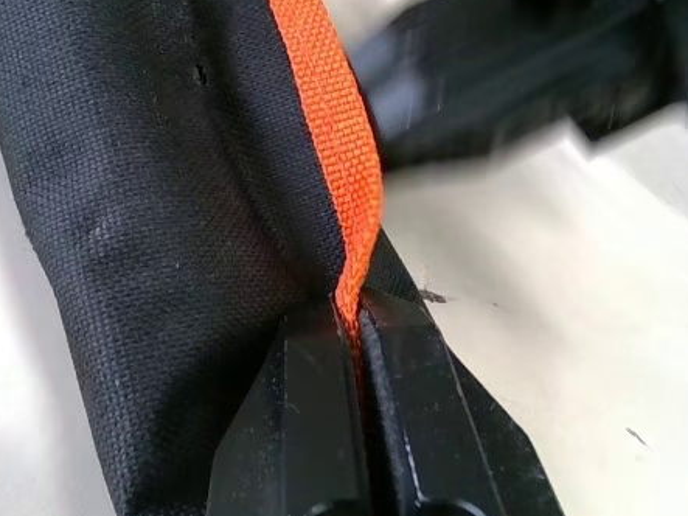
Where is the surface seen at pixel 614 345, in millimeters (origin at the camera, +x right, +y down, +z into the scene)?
(71, 23, 168)

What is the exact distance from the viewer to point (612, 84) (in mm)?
124

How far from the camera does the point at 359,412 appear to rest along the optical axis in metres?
0.067

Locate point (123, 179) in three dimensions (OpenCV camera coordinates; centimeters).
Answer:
(-3.3, -1.2, 8.8)

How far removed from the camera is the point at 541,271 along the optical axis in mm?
166

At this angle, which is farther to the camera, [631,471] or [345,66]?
[631,471]

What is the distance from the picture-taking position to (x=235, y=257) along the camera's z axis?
0.092m

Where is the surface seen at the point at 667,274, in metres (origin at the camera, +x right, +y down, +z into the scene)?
(0.102, 0.005, 0.202)

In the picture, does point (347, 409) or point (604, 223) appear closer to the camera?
point (347, 409)

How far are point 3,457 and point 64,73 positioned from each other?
0.196ft

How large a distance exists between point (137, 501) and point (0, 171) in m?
0.066

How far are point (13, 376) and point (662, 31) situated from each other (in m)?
0.132

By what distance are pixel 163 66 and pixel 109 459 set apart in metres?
0.066

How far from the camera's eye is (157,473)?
0.249 ft

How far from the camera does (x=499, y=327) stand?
0.481 feet

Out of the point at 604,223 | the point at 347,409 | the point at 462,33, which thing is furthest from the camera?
the point at 604,223

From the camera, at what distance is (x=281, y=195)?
10.4 cm

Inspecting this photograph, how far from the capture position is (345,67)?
0.349 ft

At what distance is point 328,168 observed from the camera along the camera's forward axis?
10.4 cm

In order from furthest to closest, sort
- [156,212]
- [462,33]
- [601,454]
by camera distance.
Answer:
[601,454], [462,33], [156,212]

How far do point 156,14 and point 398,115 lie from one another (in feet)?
0.158

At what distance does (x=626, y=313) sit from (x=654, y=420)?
31mm
